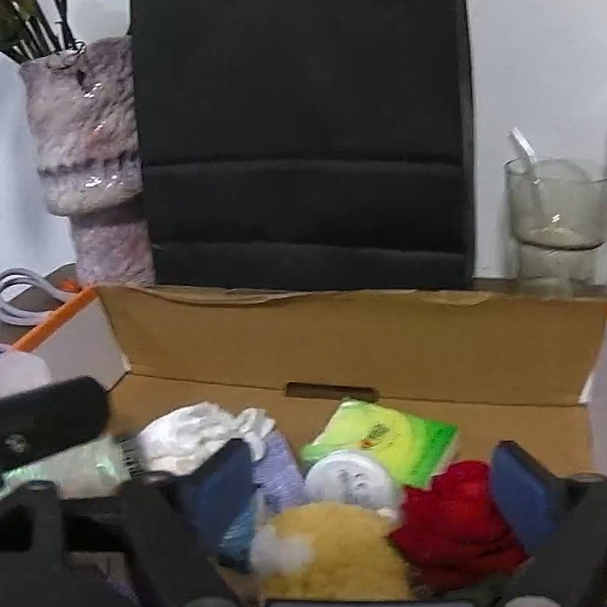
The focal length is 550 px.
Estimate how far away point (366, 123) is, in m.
0.338
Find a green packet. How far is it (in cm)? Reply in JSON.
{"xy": [415, 449], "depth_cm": 25.5}
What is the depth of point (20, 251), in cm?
64.7
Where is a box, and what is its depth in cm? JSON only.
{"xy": [563, 379], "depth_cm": 29.6}
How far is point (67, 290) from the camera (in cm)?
50.3
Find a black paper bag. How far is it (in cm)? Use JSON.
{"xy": [304, 45], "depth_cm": 32.7}
